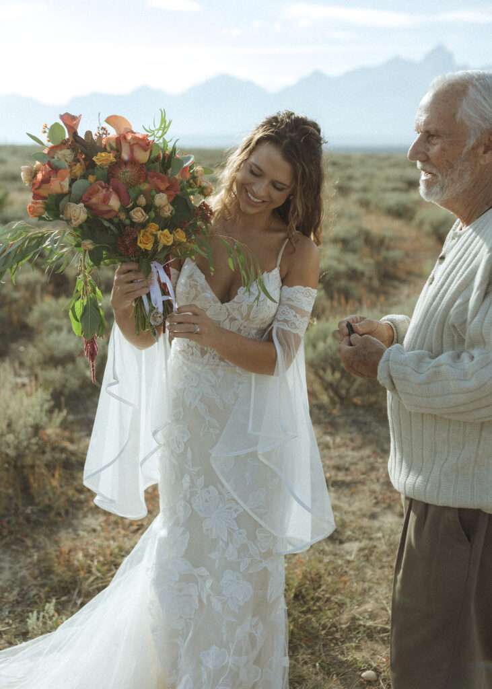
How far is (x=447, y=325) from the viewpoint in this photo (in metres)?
2.17

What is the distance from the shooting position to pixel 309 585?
150 inches

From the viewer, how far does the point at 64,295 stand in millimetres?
9633

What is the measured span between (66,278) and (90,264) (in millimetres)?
8154

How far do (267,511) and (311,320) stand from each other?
0.94 metres

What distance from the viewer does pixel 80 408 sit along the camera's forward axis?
6.31 m

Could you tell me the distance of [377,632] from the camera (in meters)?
3.54

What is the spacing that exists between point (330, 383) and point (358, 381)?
0.30 metres

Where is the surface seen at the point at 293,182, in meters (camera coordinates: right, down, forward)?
(0.22, -0.73, 2.80)

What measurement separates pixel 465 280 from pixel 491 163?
0.45m

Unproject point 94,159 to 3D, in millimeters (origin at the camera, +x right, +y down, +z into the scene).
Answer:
(-539, -658, 2193)

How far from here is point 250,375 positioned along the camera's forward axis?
2.77 metres

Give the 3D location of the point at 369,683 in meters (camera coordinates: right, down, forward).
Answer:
(0.64, 1.76, 3.20)

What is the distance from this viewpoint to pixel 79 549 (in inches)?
164

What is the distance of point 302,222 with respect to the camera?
2.95 metres

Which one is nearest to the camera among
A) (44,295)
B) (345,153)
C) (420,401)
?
(420,401)

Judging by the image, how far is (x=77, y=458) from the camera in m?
5.27

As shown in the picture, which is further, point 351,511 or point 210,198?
point 351,511

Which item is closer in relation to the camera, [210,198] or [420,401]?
[420,401]

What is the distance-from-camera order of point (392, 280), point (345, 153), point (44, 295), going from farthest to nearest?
1. point (345, 153)
2. point (392, 280)
3. point (44, 295)

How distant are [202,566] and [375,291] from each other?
348 inches

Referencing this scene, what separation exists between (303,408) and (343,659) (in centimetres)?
153

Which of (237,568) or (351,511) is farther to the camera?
(351,511)
